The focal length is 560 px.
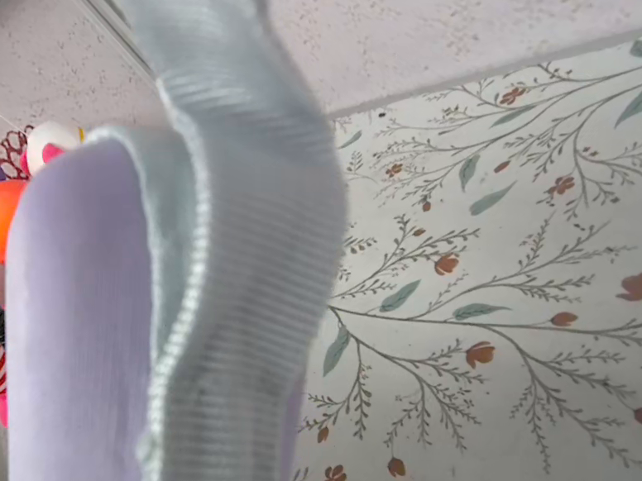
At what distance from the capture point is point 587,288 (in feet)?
1.13

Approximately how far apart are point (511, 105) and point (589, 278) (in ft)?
0.57

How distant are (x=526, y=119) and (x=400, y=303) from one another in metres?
0.15

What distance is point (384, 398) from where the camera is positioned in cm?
36.5

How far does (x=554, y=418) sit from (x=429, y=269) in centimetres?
13.3

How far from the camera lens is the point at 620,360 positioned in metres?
0.31

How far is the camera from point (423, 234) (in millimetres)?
443

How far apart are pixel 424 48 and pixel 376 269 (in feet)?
0.77

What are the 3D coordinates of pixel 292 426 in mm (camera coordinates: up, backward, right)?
(-22, -73, -4)

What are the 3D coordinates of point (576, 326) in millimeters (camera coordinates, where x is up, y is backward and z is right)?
(-42, -331, 119)

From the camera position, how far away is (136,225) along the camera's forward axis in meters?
0.07

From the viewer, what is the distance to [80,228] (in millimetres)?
67

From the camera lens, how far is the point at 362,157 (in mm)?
559

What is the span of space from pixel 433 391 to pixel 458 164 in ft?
0.60

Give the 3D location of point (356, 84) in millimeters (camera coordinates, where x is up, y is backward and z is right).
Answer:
(156, -655, 28)

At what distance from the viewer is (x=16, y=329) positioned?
70mm

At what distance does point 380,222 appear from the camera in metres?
0.48
